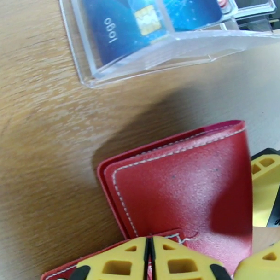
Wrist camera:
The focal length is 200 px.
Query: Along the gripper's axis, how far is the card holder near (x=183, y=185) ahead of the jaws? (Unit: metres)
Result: 0.011 metres.
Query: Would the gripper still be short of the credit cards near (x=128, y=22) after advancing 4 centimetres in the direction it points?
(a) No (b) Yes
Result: a
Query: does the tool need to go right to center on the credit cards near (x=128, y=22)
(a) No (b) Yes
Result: a
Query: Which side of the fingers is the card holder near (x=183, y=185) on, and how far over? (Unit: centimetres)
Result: Right by 1.2 centimetres.
